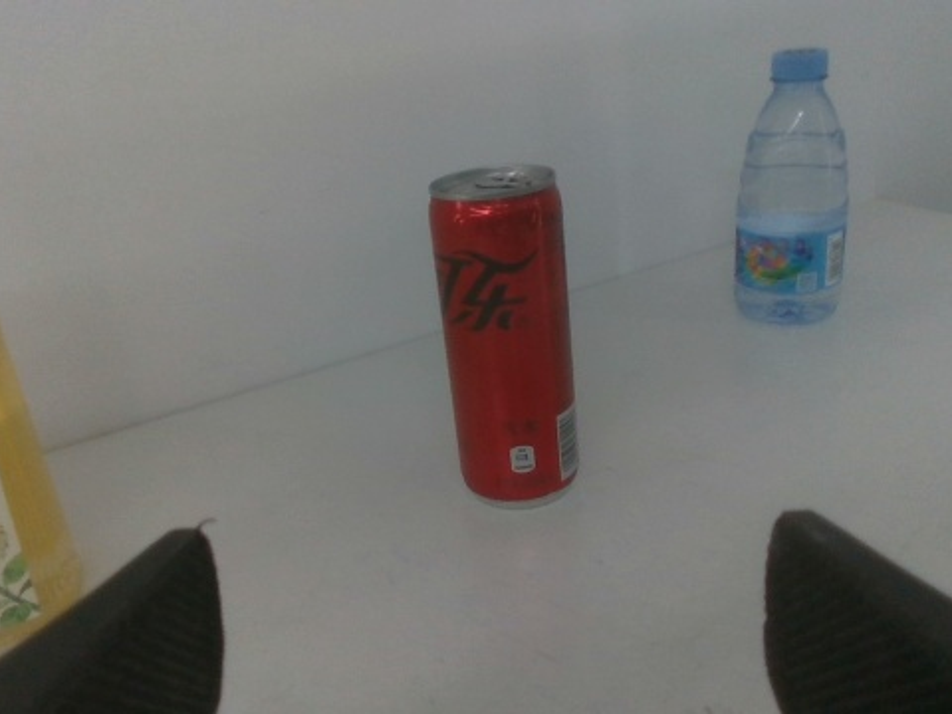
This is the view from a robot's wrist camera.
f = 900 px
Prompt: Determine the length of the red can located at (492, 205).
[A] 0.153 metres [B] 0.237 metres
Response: A

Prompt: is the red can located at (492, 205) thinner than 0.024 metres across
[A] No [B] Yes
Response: A

